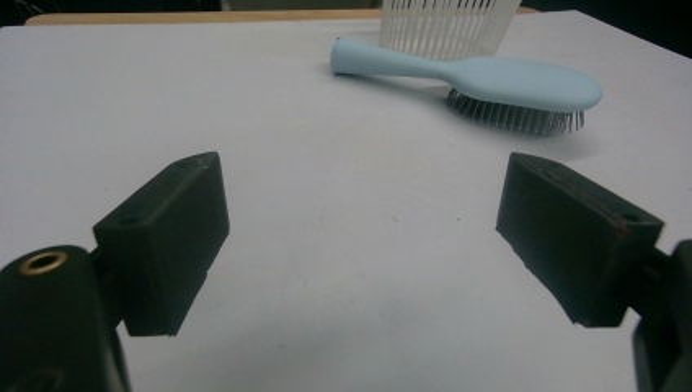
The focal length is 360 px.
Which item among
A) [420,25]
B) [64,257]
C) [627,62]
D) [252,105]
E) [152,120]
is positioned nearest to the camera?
[64,257]

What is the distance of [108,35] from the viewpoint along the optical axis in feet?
1.10

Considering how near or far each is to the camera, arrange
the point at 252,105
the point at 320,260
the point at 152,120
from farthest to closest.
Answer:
the point at 252,105
the point at 152,120
the point at 320,260

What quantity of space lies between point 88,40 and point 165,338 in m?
0.32

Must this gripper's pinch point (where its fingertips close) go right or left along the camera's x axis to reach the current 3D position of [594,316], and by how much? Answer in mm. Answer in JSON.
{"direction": "right", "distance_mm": 48}

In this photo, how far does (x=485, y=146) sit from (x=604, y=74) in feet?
0.97

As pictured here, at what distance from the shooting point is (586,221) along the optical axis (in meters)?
0.08

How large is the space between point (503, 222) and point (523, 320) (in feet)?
0.30

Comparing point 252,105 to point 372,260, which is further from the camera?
point 252,105

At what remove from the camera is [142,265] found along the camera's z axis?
0.222 ft

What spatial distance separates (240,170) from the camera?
21.9cm

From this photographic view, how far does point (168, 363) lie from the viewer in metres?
0.13

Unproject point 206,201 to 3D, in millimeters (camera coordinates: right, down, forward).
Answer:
(-35, 1, 89)

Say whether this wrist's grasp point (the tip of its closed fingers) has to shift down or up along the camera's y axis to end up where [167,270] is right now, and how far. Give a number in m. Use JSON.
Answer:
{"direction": "down", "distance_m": 0.020}

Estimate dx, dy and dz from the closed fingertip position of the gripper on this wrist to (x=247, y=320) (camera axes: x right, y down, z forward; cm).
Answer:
(-4.7, 5.8, 4.3)

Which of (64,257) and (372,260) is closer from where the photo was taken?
(64,257)

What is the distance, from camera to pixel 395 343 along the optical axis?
0.15 metres

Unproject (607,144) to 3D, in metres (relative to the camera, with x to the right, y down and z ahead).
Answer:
(0.229, -0.046, 0.308)

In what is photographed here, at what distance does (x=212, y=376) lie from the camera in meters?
0.13

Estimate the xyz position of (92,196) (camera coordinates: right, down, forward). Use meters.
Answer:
(-0.136, 0.000, 0.188)

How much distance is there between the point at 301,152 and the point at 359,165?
0.04 metres

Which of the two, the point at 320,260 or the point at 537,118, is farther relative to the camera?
the point at 537,118

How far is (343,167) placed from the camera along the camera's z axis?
0.772 feet

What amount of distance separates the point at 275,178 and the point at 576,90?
24.1cm

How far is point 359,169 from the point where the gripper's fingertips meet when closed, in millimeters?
129

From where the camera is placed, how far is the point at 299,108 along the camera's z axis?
0.926ft

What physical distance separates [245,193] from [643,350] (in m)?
0.18
